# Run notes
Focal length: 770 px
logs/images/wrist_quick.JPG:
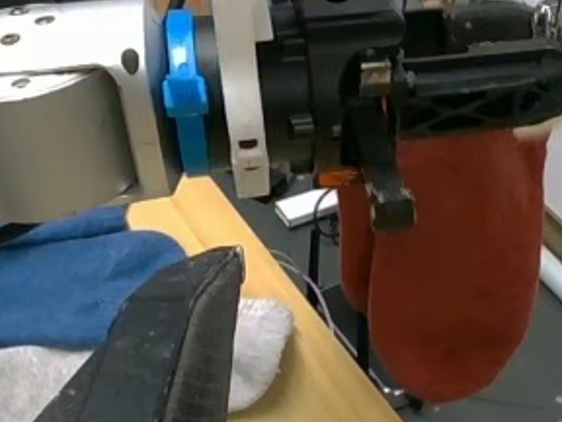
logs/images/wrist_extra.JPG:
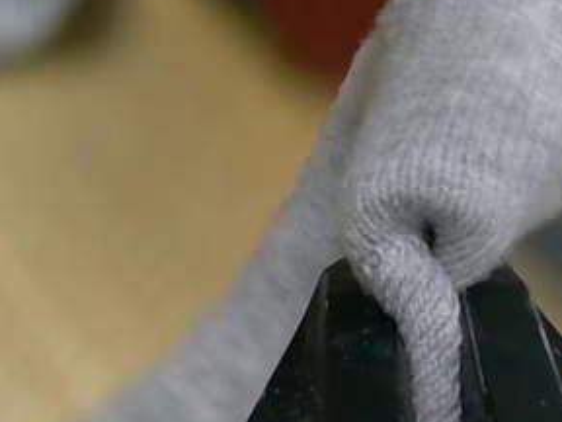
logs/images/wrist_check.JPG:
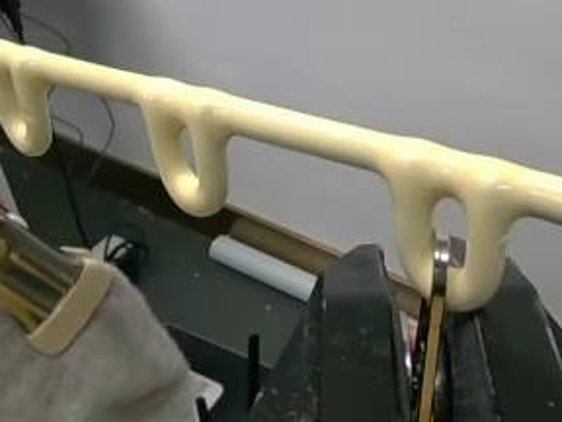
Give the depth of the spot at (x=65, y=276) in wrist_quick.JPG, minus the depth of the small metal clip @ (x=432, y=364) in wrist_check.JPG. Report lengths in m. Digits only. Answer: 0.376
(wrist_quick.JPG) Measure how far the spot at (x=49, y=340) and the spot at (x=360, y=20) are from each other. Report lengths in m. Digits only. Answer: 0.273
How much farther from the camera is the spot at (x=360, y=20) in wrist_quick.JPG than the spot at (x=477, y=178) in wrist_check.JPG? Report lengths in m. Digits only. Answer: 0.141
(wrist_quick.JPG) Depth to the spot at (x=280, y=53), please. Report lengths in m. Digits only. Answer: 0.221
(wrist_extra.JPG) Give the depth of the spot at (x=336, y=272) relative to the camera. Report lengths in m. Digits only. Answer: 0.082
